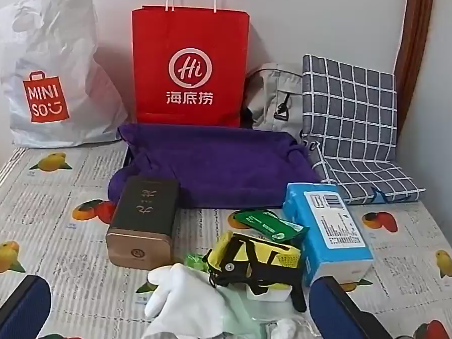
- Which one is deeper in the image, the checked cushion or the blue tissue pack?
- The checked cushion
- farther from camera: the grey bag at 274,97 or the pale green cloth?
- The grey bag
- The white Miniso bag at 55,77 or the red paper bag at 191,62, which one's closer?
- The white Miniso bag
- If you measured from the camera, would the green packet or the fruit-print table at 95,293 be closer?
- The fruit-print table
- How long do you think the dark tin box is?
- 13.1 cm
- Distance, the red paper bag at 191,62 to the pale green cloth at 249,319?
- 47.7 cm
